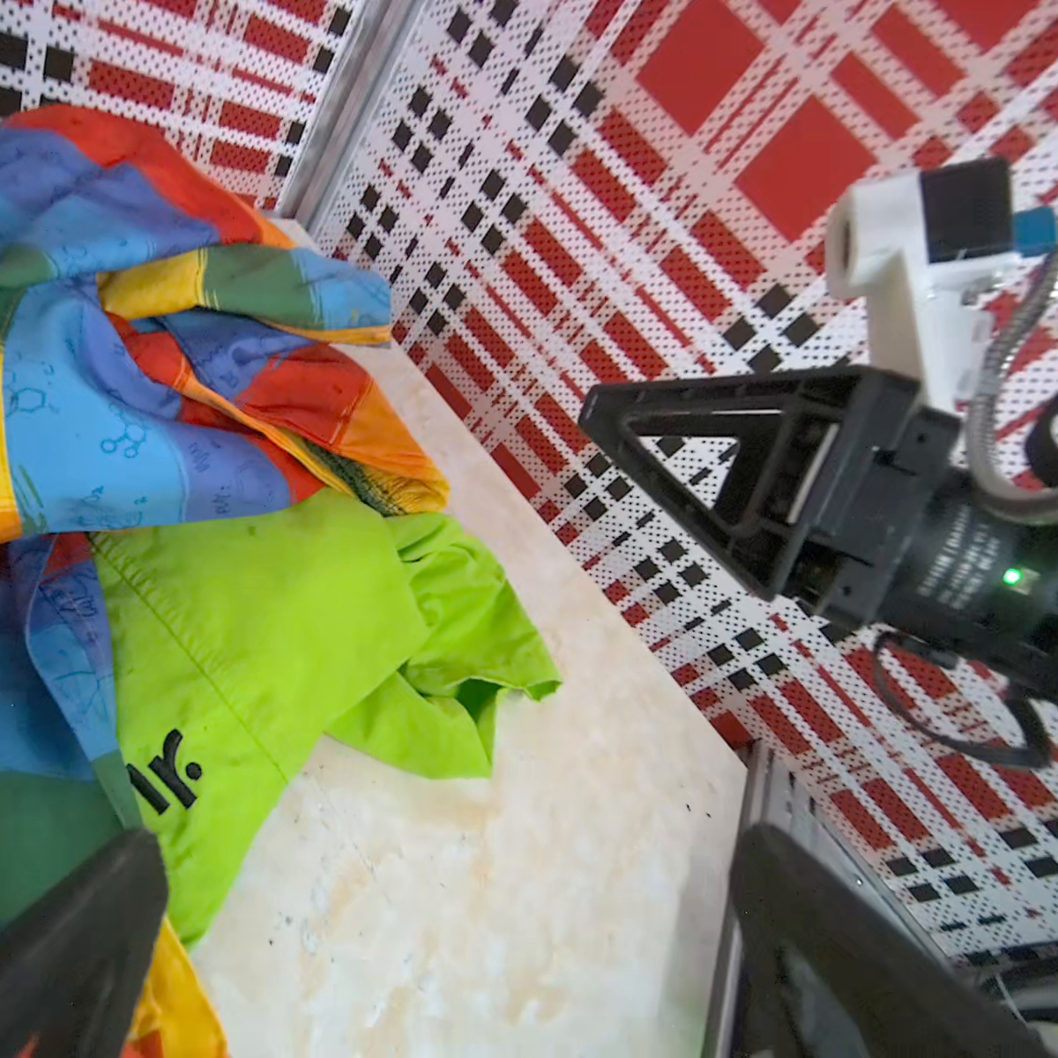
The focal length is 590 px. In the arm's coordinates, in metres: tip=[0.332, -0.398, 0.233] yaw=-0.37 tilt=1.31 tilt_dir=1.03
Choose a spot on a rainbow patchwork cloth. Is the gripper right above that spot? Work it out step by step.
Rainbow patchwork cloth: at (93, 413)
Going straight down, the gripper lands at: (130, 1050)
Gap right in the picture ≈ -0.096 m
Gap up in the picture ≈ 0.156 m
Picture right, in the arm's axes = (cos(yaw), sin(yaw)) = (cos(-0.37), sin(-0.37)) = (0.932, -0.362)
Picture up, in the arm's axes = (-sin(yaw), cos(yaw)) = (0.362, 0.932)
Move = gap right × picture right + gap up × picture up = -0.096 × (0.932, -0.362) + 0.156 × (0.362, 0.932) = (-0.033, 0.180) m
Goal = tip + move = (0.332, -0.398) + (-0.033, 0.180) = (0.299, -0.218) m
Length of the move = √((-0.033)² + 0.180²) = 0.183 m
Lined up (within 0.02 m)? 0.183 ≥ 0.02, so no
